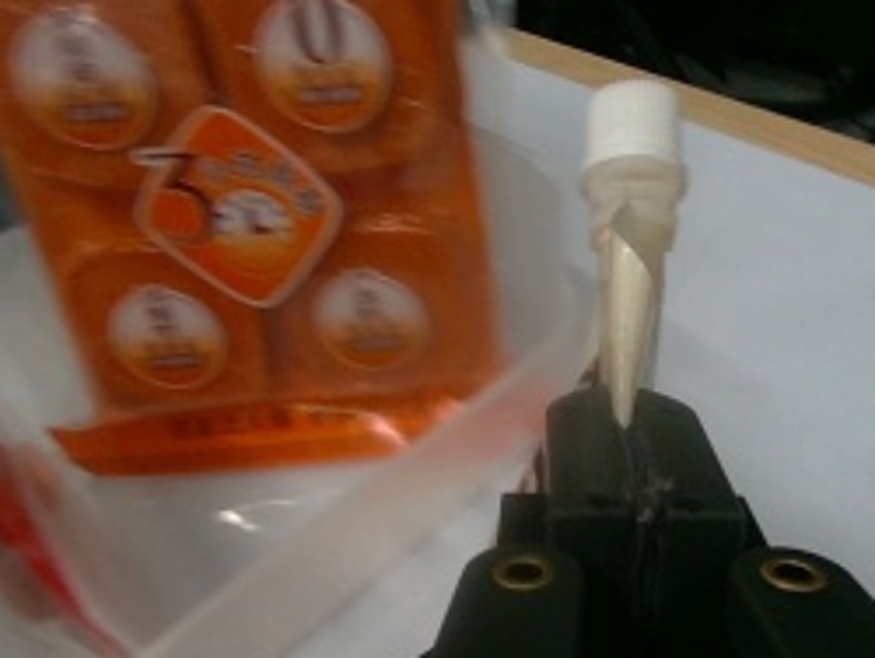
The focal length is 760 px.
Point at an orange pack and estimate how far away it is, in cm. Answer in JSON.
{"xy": [232, 138], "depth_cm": 22.1}
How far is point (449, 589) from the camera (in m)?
0.242
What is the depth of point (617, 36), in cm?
143.1
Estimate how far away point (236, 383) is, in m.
0.263
